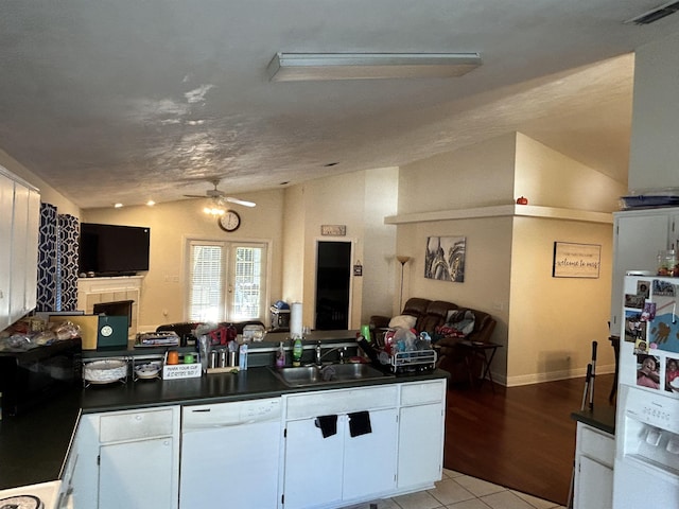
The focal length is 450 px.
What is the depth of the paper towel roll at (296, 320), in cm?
345.3
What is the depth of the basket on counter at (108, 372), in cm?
269.5
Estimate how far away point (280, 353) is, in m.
3.246
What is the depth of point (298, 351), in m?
3.275
